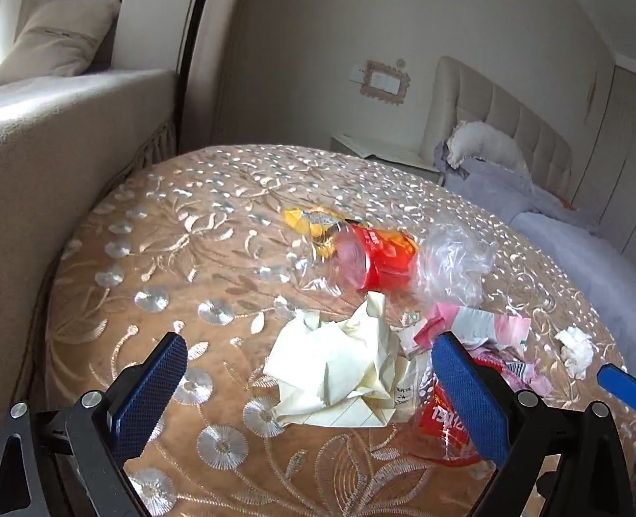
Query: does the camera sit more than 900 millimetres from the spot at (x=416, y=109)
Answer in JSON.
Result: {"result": true}
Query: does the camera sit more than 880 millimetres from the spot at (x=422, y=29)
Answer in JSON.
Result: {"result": true}
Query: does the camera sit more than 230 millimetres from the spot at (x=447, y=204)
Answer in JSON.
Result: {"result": true}
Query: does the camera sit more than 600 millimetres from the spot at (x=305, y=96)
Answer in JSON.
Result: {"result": true}
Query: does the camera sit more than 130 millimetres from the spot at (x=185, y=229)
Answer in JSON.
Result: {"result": true}
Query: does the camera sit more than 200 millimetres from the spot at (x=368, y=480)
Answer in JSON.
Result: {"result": false}
